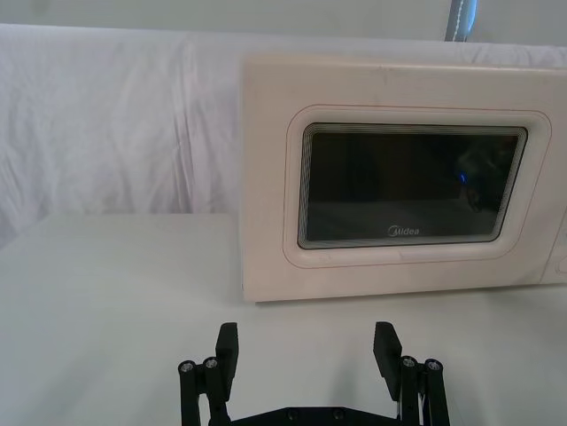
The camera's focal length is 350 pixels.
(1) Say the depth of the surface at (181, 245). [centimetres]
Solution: Approximately 51.3 cm.
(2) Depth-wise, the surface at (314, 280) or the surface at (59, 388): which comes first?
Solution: Looks like the surface at (59, 388).
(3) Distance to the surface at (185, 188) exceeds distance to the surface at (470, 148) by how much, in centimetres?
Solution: Looks like 33.2 cm.
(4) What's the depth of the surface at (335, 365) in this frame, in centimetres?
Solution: 31.0 cm from the camera.
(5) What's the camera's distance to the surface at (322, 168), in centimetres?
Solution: Somewhere near 32.1 cm.
